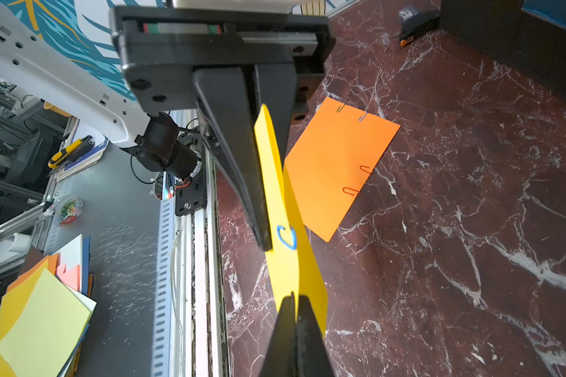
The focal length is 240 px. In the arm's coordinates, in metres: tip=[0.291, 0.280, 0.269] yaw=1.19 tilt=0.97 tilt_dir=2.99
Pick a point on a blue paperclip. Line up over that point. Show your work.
Blue paperclip: pixel (287, 236)
Where the gripper would land: (356, 304)
Error right in the image ≈ 0.000 m
Error up in the image ≈ 0.025 m
Image right, in the arm's axes = (cos(yaw), sin(yaw)) = (cos(1.19), sin(1.19)) = (0.372, 0.928)
Image up, in the arm's axes = (-sin(yaw), cos(yaw)) = (-0.928, 0.372)
Move = error right × image right + error up × image up = 0.000 × (0.372, 0.928) + 0.025 × (-0.928, 0.372) = (-0.023, 0.009) m
Goal = tip + move = (0.291, 0.280) + (-0.023, 0.009) = (0.268, 0.289) m
Distance to move = √((-0.023)² + 0.009²) = 0.025 m
Lined up to begin with (within 0.02 m)? 0.025 ≥ 0.02, so no
